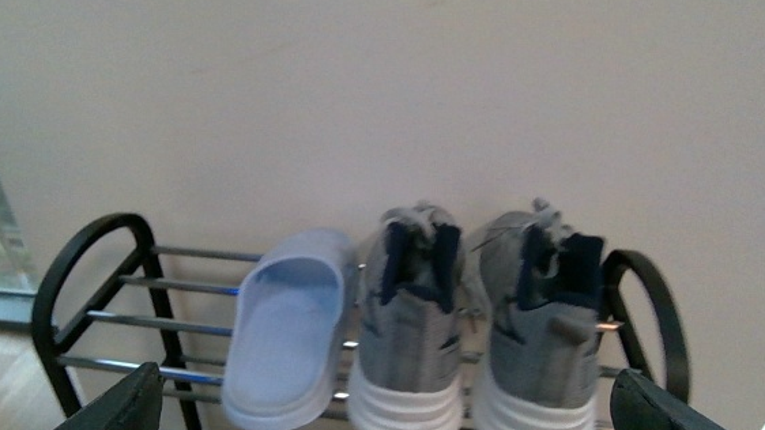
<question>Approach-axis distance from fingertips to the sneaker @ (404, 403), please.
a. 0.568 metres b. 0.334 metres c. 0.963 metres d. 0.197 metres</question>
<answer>d</answer>
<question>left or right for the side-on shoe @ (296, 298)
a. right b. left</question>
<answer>b</answer>
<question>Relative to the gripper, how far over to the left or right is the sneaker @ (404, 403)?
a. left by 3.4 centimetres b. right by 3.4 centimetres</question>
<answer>b</answer>
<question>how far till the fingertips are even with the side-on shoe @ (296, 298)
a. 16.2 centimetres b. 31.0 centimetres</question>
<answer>b</answer>
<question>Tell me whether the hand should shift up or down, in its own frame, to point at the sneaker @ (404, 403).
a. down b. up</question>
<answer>a</answer>
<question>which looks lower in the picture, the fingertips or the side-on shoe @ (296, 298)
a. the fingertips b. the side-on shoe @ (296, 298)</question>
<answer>a</answer>
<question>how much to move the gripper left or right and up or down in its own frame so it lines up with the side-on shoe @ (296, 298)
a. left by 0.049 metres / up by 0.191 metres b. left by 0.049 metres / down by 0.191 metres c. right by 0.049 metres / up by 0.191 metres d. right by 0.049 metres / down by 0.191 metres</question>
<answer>b</answer>
